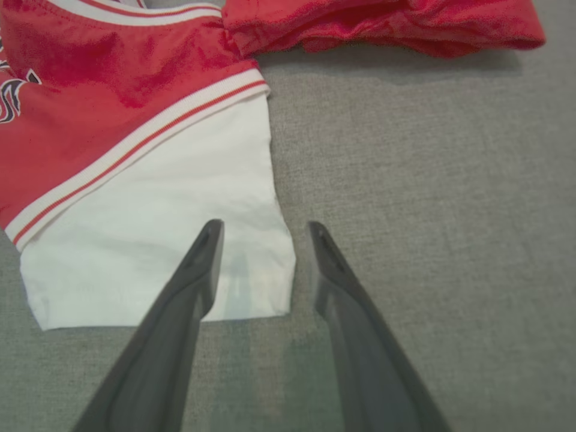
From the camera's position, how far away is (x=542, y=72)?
0.153 meters

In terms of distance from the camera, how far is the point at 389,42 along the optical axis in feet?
0.520

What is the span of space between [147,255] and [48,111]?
0.360ft

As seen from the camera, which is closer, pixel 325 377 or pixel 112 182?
pixel 325 377

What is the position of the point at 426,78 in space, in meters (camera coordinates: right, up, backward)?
(0.072, 0.072, -0.158)

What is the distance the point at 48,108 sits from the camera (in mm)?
159

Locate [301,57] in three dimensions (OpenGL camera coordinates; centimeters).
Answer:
(0.7, 9.2, -17.0)

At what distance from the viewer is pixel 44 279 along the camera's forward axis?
13.6 centimetres

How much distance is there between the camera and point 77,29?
158mm

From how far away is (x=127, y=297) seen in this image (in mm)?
132

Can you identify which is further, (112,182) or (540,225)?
(112,182)

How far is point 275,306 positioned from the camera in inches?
5.05

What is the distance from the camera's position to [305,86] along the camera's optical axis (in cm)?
16.3

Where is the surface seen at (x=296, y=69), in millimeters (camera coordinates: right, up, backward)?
(4, 84, -168)

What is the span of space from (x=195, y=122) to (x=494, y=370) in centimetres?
17.3

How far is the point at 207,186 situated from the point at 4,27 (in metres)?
0.172

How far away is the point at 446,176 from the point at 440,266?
0.042 m

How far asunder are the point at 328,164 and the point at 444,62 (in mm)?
86

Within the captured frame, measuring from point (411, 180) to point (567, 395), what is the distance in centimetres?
9.9

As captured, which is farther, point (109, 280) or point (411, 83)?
point (411, 83)

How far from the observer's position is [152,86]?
0.551ft
